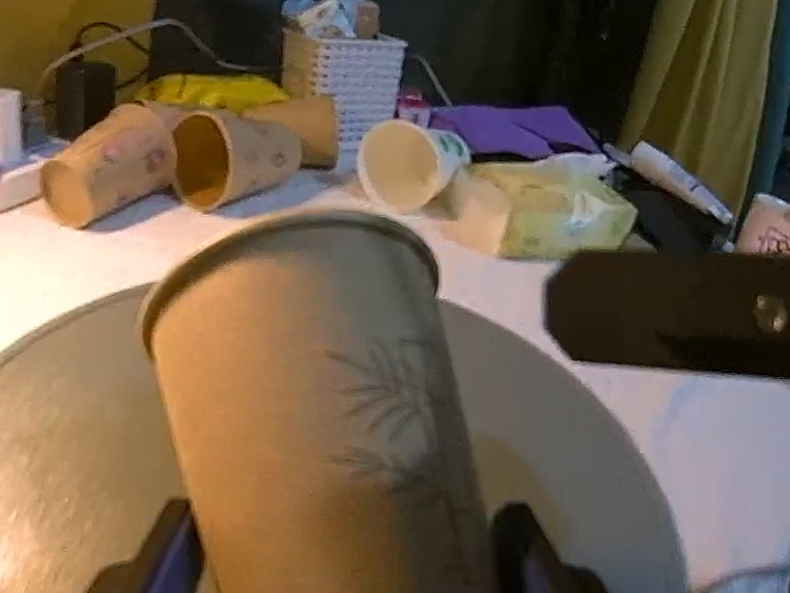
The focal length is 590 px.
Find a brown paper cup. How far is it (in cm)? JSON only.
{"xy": [296, 341], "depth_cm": 10.6}
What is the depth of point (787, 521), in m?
0.247
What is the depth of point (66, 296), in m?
0.309
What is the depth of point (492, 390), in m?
0.290
